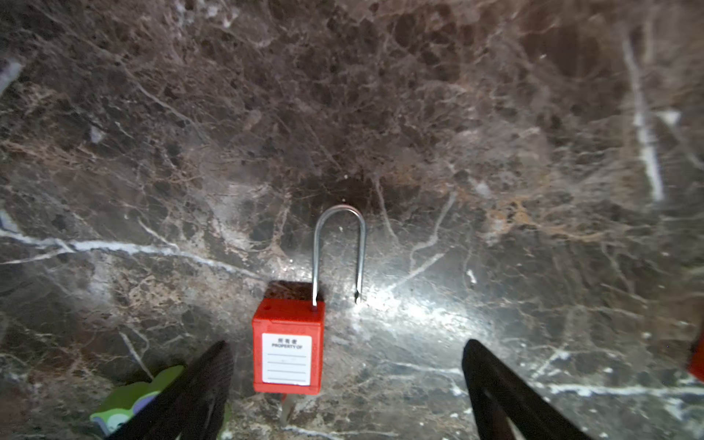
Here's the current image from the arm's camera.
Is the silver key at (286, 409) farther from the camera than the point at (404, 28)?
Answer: yes
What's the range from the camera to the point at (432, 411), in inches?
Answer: 6.8 in
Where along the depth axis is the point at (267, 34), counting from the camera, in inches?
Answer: 4.7 in
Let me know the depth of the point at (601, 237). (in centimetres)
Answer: 14.2 cm
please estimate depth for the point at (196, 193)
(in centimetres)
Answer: 13.8 cm
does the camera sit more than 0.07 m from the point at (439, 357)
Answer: yes
